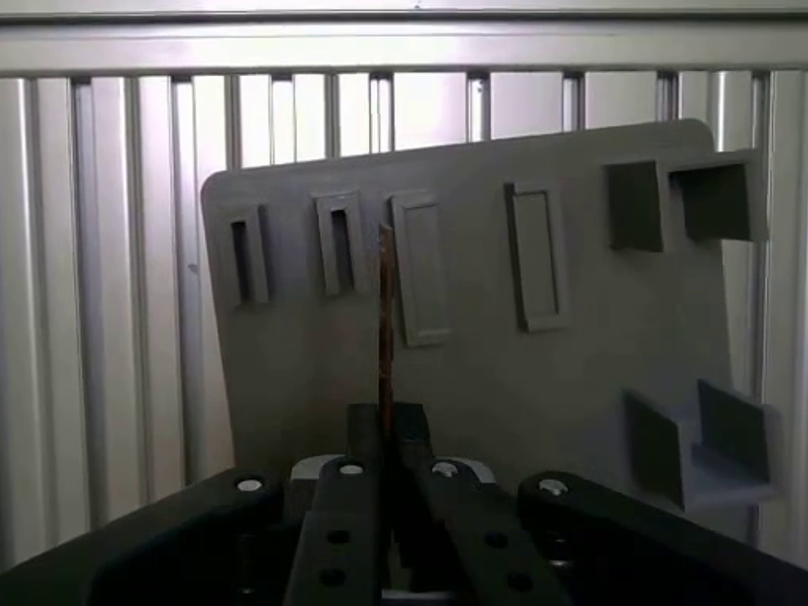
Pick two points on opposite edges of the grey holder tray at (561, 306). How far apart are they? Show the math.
Actual size ≈ 20.5 cm
Edges: (222, 356), (725, 313)
Size in the image = √((725 - 222)² + (356 - 313)²) = 505 px
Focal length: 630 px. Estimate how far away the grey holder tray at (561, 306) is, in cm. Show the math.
Distance from the camera = focal length · actual size / size in the image = 630 · 20.5 / 505 = 25.6 cm
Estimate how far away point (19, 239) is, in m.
0.248
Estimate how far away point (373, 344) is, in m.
0.247
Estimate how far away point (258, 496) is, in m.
0.106
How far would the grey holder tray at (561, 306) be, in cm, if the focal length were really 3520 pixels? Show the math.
Distance from the camera = focal length · actual size / size in the image = 3520 · 20.5 / 505 = 142.9 cm
